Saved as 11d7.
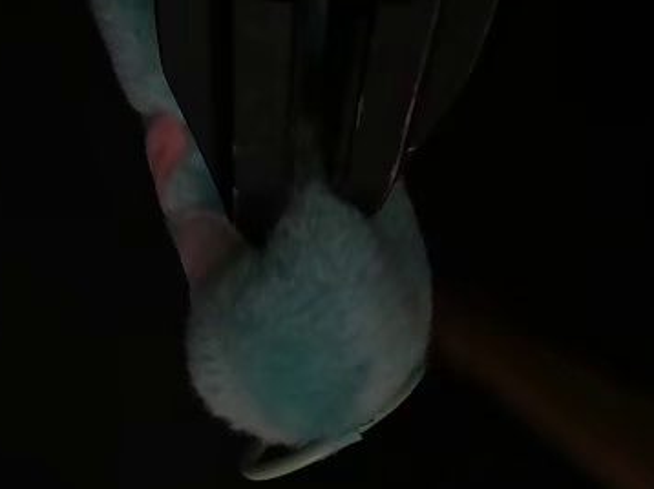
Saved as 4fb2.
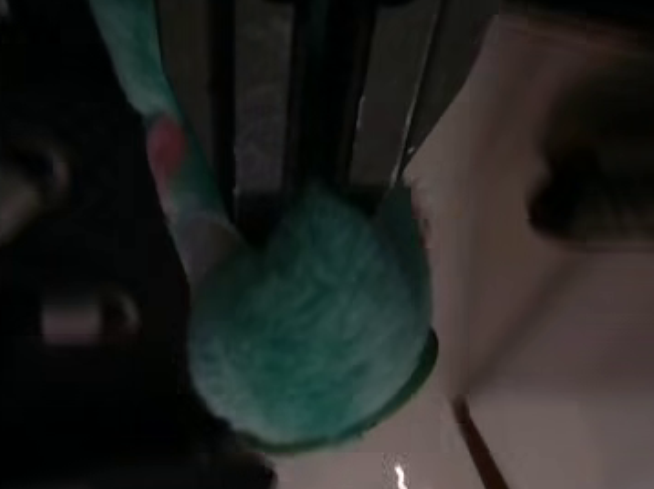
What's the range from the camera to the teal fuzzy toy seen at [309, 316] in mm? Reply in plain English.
In this image, the depth of the teal fuzzy toy seen at [309, 316] is roughly 93 millimeters.

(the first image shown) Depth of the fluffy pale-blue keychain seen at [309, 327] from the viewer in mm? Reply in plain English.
The camera is separated from the fluffy pale-blue keychain seen at [309, 327] by 86 millimeters.

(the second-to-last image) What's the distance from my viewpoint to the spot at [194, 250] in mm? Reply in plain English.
The spot at [194, 250] is at a depth of 95 millimeters.

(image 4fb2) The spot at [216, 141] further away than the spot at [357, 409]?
no

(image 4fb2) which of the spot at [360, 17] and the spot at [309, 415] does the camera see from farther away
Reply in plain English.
Ranking the spot at [360, 17] and the spot at [309, 415] by depth, the farther comes out as the spot at [309, 415].

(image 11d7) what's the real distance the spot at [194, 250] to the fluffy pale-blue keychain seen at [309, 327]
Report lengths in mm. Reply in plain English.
As the crow flies, the spot at [194, 250] to the fluffy pale-blue keychain seen at [309, 327] is 20 millimeters.

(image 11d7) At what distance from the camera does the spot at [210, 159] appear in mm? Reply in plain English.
The scene depth at the spot at [210, 159] is 89 millimeters.

